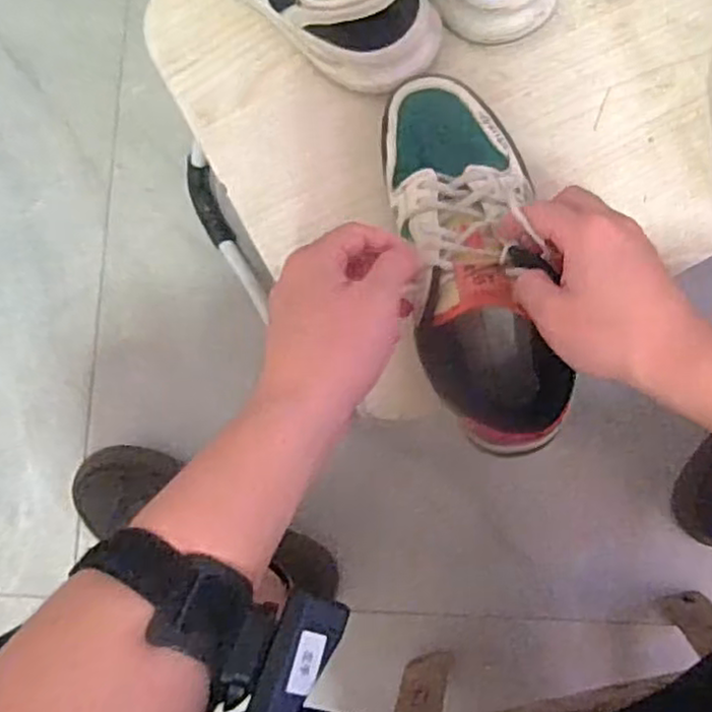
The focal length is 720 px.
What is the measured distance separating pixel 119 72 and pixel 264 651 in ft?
2.413

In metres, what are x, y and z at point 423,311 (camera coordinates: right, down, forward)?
(0.043, -0.028, 0.436)

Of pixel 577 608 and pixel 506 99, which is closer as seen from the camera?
pixel 506 99

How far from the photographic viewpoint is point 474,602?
781mm

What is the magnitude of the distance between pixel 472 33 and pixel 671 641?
0.647 meters

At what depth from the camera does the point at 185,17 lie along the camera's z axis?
0.566 m

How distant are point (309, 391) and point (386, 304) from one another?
6.1 centimetres

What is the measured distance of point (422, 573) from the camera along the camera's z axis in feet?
2.611

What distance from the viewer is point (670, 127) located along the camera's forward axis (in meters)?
0.520

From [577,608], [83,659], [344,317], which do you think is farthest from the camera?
[577,608]

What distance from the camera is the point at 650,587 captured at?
76.4cm

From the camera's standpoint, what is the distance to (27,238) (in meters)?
0.863

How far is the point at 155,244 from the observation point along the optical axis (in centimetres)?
83.8

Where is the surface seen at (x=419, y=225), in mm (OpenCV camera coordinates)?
(45, -87, 470)

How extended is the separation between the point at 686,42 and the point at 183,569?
0.505 metres

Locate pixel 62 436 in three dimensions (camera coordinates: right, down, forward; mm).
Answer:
(-315, 85, 860)

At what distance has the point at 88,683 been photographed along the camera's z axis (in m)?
0.281

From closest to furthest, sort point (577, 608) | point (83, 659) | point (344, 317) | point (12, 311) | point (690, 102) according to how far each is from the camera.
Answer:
1. point (83, 659)
2. point (344, 317)
3. point (690, 102)
4. point (577, 608)
5. point (12, 311)

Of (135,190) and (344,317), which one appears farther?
(135,190)

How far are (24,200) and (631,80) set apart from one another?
0.676 m

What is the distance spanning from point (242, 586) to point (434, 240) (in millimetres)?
238

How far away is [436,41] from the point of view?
0.520 meters

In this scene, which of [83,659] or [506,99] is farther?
[506,99]
